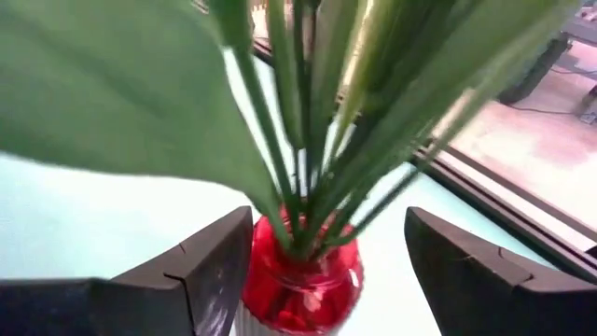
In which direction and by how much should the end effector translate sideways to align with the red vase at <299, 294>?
11 mm left

